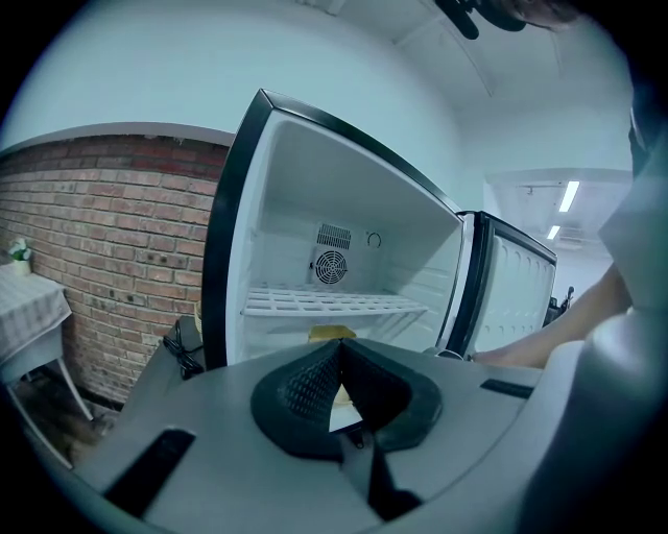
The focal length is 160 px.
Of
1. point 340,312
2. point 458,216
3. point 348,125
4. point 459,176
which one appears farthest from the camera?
point 459,176

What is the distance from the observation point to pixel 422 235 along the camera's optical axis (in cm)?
35.6

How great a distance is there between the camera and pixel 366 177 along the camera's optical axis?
20.1 cm

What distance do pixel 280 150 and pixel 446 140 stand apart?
1.655 m

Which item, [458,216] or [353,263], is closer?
[458,216]

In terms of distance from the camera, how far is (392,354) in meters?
0.079

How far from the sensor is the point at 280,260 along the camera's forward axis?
33.3cm

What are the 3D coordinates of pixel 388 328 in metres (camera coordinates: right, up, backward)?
(0.152, -0.181, -0.418)

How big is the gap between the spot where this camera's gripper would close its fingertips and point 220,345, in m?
0.116

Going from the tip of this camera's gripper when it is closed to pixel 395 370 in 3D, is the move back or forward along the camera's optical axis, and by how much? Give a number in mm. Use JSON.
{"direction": "back", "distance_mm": 46}

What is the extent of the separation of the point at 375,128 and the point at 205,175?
2.675ft

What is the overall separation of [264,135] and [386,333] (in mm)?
490

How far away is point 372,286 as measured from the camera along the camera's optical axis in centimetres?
45.7

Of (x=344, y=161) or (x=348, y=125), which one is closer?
(x=348, y=125)

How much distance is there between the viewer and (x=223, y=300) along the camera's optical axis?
0.116m

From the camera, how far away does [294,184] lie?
243 millimetres

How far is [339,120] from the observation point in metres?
0.133

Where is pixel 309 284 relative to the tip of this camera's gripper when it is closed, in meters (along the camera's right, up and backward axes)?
(-0.069, 0.007, -0.257)

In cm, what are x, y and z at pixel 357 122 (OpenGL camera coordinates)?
(10.7, 68.5, -60.2)

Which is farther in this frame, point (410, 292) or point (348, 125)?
point (410, 292)

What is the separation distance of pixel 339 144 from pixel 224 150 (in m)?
0.629

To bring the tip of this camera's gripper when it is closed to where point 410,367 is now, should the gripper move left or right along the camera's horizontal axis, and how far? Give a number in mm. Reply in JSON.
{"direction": "right", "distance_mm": 29}

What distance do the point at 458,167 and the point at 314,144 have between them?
5.589 feet

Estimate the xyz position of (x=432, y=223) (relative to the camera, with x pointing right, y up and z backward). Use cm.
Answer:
(21.5, 9.1, -31.1)

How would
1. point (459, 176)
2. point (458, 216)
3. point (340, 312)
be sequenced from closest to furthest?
point (340, 312) → point (458, 216) → point (459, 176)

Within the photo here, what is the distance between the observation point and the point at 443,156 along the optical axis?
38.14 inches

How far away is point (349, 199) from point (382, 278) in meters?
0.270
